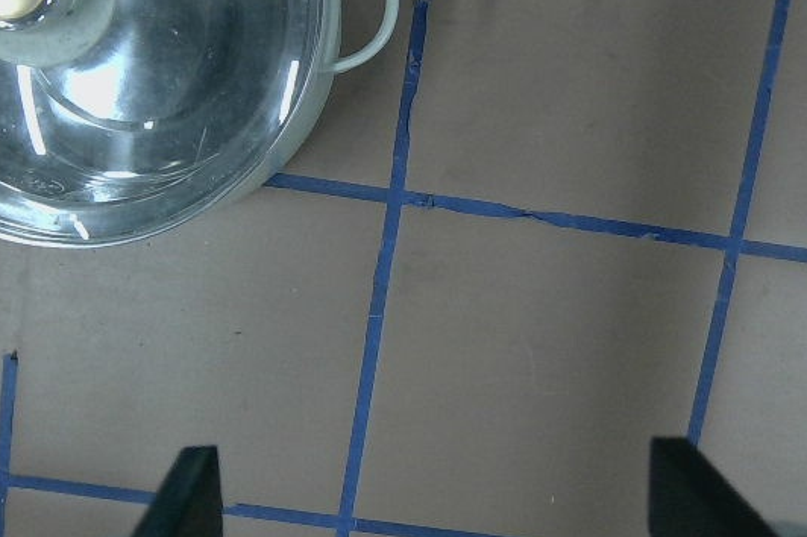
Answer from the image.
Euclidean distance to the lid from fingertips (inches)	9.1
